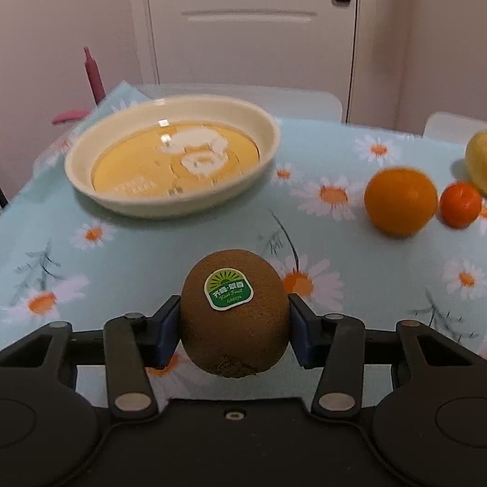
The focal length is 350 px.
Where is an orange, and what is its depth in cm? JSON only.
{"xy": [400, 199], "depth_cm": 22.8}
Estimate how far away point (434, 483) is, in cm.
3.5
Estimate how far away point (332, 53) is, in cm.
109.3
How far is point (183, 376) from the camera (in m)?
0.177
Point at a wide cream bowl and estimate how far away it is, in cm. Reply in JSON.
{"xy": [233, 113], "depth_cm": 36.6}
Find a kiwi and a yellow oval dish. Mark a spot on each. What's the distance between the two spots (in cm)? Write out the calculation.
Kiwi: at (238, 341), depth: about 12.2 cm
Yellow oval dish: at (168, 157), depth: about 33.6 cm
Difference across the image: about 12.8 cm
Depth difference = 33.6 - 12.2 = 21.4 cm
Total distance = sqrt(difference across the image^2 + depth difference^2) = sqrt(12.8^2 + 21.4^2) = 24.9 cm
